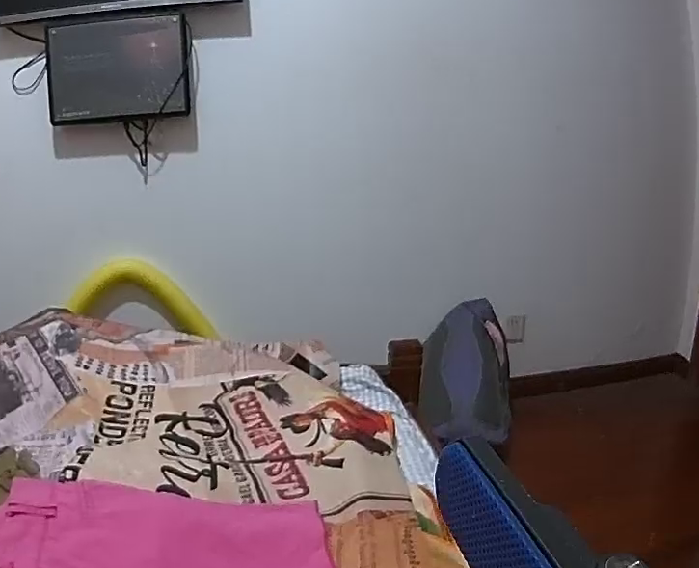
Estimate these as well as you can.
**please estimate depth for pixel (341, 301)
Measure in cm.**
Around 183.9 centimeters.

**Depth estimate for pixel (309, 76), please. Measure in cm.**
165.0 centimeters.

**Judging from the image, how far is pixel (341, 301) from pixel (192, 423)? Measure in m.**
Approximately 1.073 meters.

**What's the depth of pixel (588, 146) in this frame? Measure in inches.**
Somewhere near 75.2 inches.

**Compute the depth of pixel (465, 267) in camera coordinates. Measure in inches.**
Around 75.2 inches.

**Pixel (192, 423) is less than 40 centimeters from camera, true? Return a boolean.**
False

